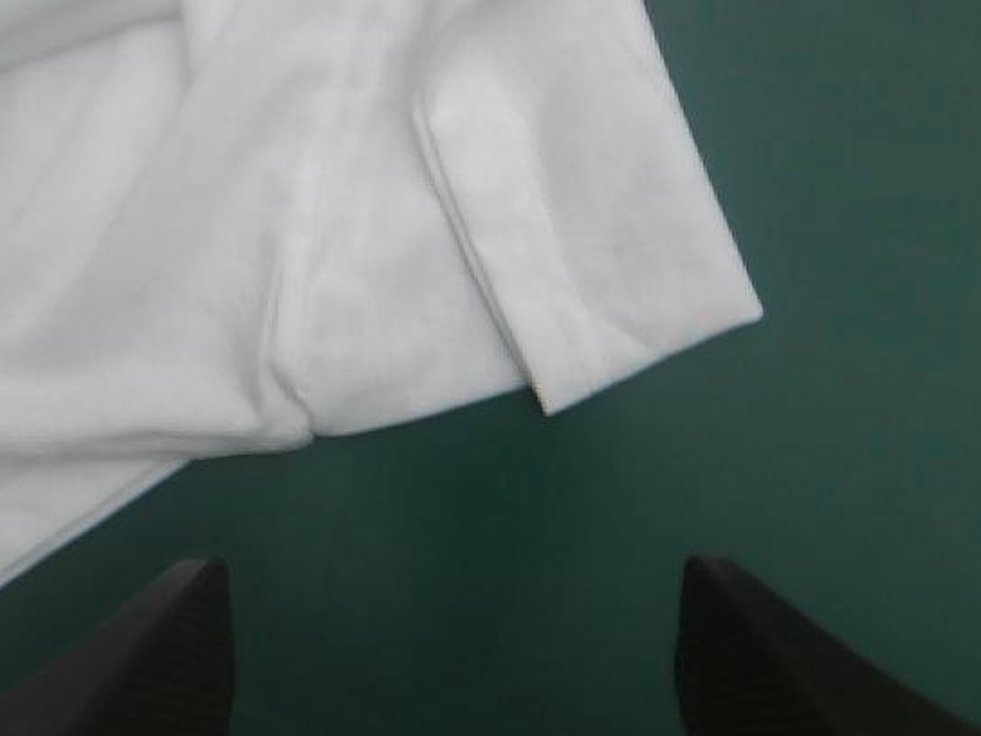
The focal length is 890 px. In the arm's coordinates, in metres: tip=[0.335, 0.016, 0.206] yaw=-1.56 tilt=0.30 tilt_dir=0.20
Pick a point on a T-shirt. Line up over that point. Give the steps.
T-shirt: at (585, 249)
Where the gripper would land: (468, 469)
Error right in the picture ≈ 0.032 m
Error up in the picture ≈ 0.063 m
Picture right, in the arm's axes = (cos(yaw), sin(yaw)) = (cos(-1.56), sin(-1.56)) = (0.011, -1.000)
Picture up, in the arm's axes = (-sin(yaw), cos(yaw)) = (1.000, 0.011)
Move = error right * picture right + error up * picture up = 0.032 * (0.011, -1.000) + 0.063 * (1.000, 0.011) = (0.063, -0.031) m
Target = tip + move = (0.335, 0.016) + (0.063, -0.031) = (0.398, -0.015) m
Distance to move = sqrt(0.063^2 + (-0.031)^2) = 0.070 m
Lined up before the move (within 0.02 m)? 0.070 >= 0.02, so no
